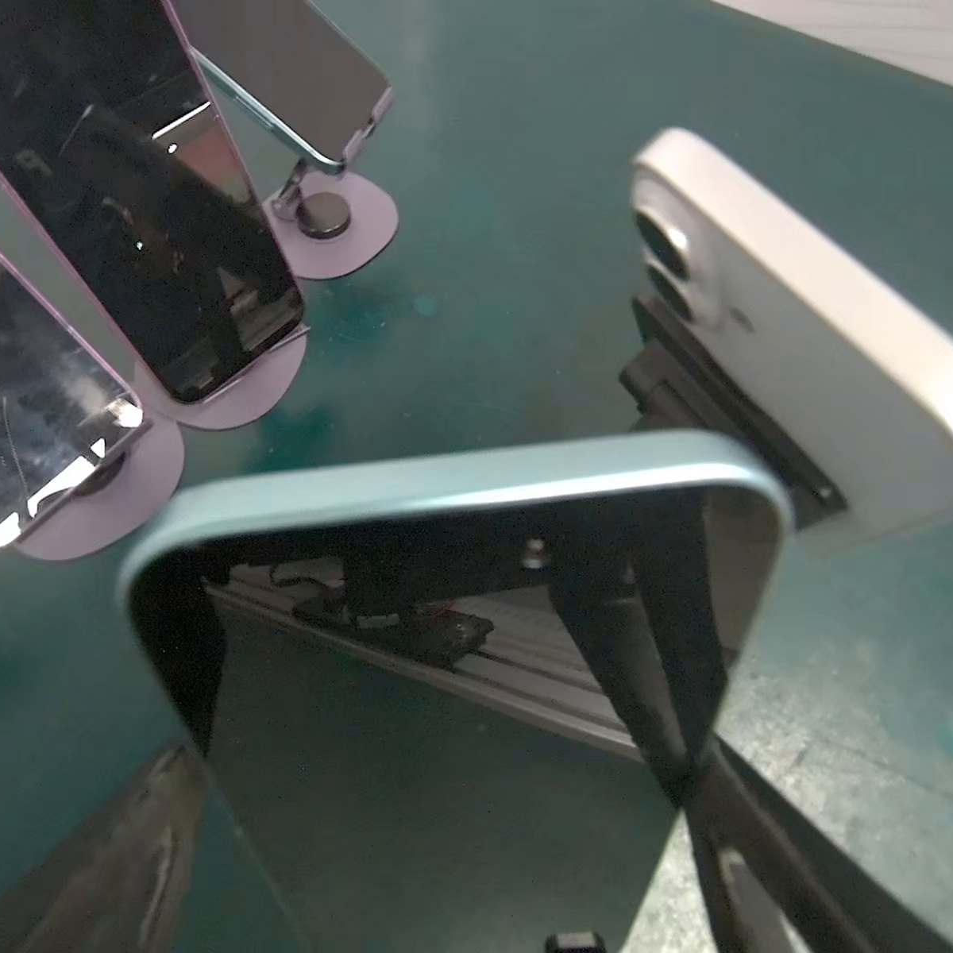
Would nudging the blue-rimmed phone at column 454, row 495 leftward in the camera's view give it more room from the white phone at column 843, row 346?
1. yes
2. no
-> 1.
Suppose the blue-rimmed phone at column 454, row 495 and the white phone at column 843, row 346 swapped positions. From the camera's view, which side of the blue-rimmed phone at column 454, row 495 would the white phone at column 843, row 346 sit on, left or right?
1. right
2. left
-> 2.
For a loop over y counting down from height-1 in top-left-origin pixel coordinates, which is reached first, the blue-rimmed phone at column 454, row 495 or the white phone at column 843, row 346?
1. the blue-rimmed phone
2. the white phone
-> 1.
